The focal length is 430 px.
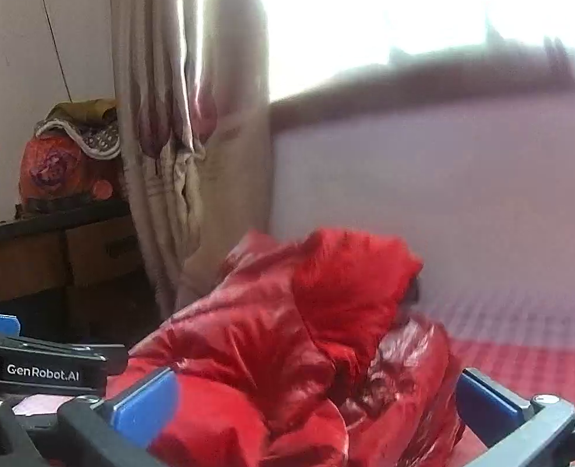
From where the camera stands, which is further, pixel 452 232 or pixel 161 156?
pixel 161 156

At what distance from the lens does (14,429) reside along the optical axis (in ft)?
0.22

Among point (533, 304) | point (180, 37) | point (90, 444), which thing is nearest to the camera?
point (90, 444)

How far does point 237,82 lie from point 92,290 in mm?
555

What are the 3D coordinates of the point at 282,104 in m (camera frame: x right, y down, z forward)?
(-0.013, -0.242, 0.790)

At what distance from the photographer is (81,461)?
0.07 m

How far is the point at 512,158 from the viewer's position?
50.4cm

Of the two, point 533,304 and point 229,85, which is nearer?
point 533,304

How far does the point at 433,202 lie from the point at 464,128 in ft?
0.39

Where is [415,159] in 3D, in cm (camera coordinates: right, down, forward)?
(18.5, -11.1, 61.0)

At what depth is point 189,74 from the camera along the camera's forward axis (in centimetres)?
80.5

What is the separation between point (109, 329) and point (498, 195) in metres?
0.85

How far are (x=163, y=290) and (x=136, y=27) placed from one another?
1.935 ft

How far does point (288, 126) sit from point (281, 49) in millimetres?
180

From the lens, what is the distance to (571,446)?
0.07m

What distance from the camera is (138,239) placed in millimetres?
912

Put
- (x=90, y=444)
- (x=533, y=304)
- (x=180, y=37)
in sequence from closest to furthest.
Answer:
1. (x=90, y=444)
2. (x=533, y=304)
3. (x=180, y=37)

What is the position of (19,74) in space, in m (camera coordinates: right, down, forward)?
(-0.918, -0.557, 1.204)

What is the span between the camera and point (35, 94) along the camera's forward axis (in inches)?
48.77

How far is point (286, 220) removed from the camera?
2.692 ft

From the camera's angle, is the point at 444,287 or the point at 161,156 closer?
the point at 444,287

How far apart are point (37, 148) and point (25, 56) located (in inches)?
22.13

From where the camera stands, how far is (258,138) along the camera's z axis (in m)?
0.82
